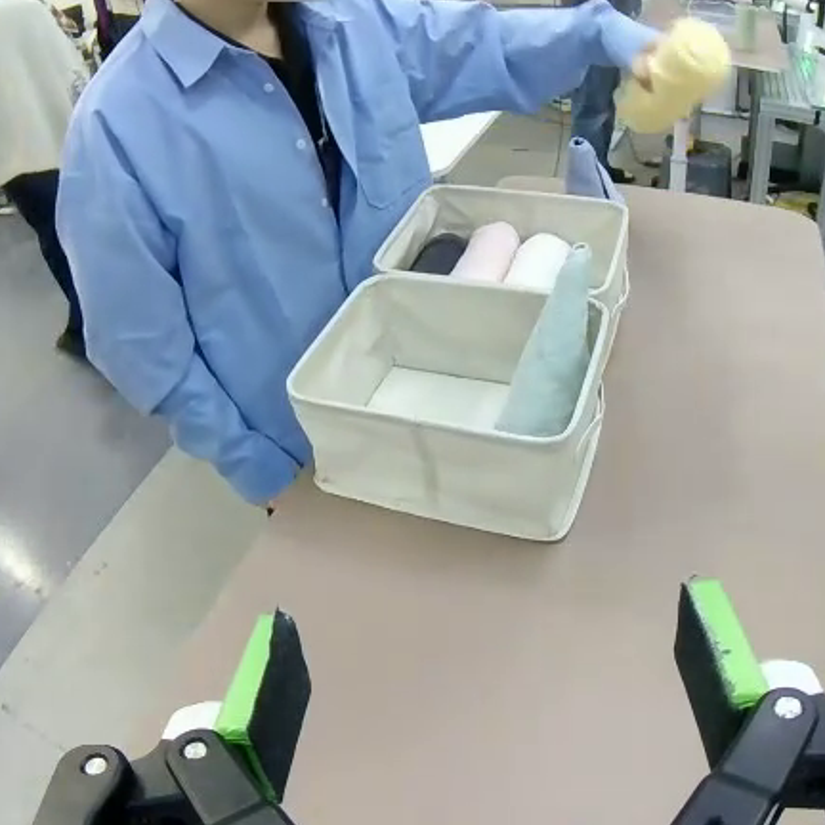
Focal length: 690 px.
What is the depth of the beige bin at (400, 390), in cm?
76.3
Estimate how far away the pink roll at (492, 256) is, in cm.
92.5
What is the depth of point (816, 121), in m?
2.064
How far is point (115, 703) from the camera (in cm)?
147.4
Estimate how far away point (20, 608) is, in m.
1.730
